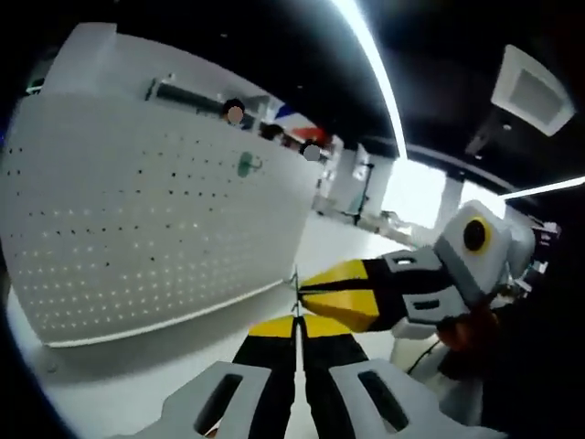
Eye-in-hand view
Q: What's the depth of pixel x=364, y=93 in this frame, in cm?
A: 269.0
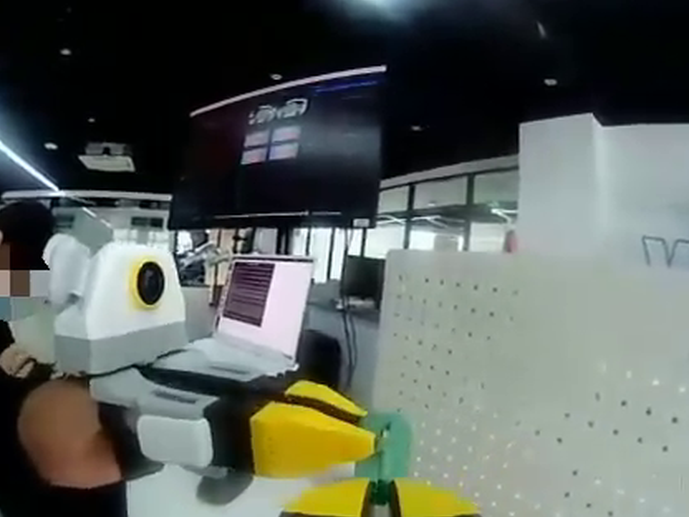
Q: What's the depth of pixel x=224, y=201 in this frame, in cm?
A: 79.9
